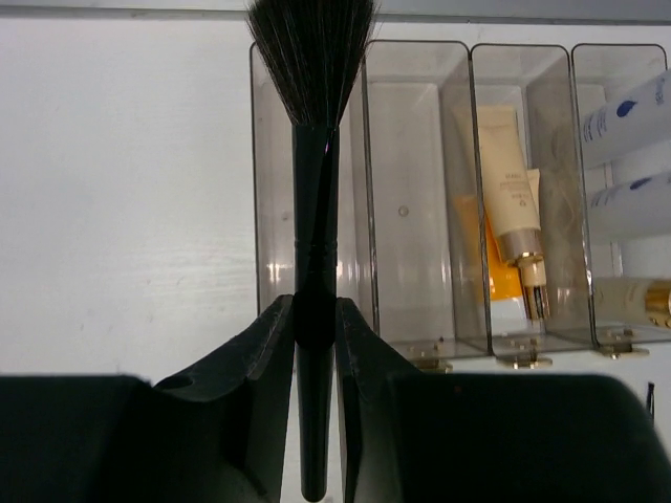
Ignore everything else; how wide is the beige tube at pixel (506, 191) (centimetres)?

3

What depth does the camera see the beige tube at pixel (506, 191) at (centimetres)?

31

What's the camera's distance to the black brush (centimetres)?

12

